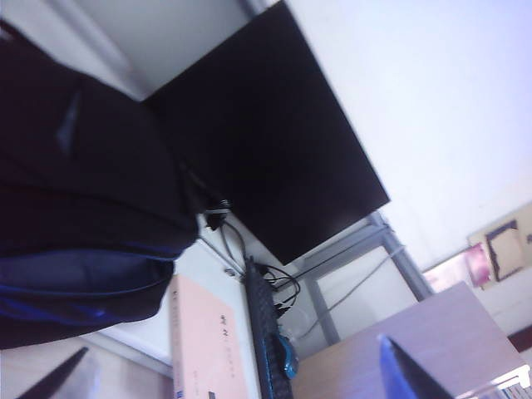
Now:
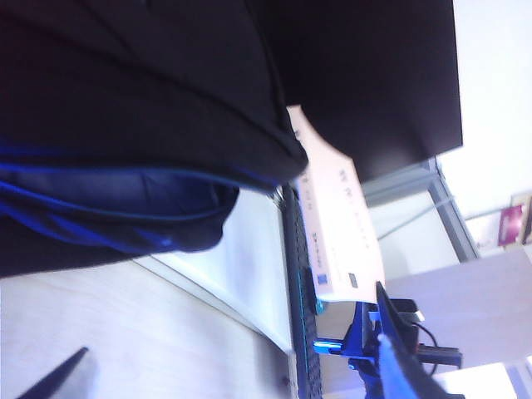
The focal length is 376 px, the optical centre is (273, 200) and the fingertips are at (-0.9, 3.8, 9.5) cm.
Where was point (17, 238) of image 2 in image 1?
out of view
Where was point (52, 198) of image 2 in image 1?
[2, 284]
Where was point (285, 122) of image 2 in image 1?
[189, 207]
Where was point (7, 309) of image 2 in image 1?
out of view
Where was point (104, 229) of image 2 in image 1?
[44, 305]
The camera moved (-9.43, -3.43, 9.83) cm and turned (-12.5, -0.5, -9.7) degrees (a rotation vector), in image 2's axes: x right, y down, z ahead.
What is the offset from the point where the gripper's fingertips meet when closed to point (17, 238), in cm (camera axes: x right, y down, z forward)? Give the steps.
Same point in image 1: out of view, so can't triangulate
Depth by eye ≈ 23.7 cm
Right of the camera = (x - centre x) * depth / focal length = (17 - 273) * 23.7 / 376 = -16.1 cm
Down from the camera = (y - centre y) * depth / focal length = (238 - 200) * 23.7 / 376 = 2.4 cm
Offset = (right, down, depth) - fingertips = (-16.1, 2.4, 23.7) - (-0.9, 3.8, 9.5) = (-15.2, -1.4, 14.2) cm
Between the fingers? no
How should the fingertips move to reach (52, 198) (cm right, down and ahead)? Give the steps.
Same point in image 1: (2, 284)
Lens distortion: small
Corrected for the turn = (2, 284) rotated by (12.5, 0.5, 9.7) degrees = (7, 155)
Shift in x = 7 - 52 = -45 px
Pixels from centre = 7 - 273 = -266 px
Depth = (focal length * move right - pixels from centre * move ahead) / shift = (376 * (-9.43) - (-266) * 9.83) / (-45) = (-3545.68 - (-2614.78)) / (-45) = -930.9 / (-45) = 20.7 cm
Right of the camera ≈ -12.0 cm
Down from the camera ≈ -0.1 cm
Offset = (right, down, depth) - fingertips = (-12.0, -0.1, 20.7) - (-0.9, 3.8, 9.5) = (-11.1, -3.9, 11.2) cm
Between the fingers? no
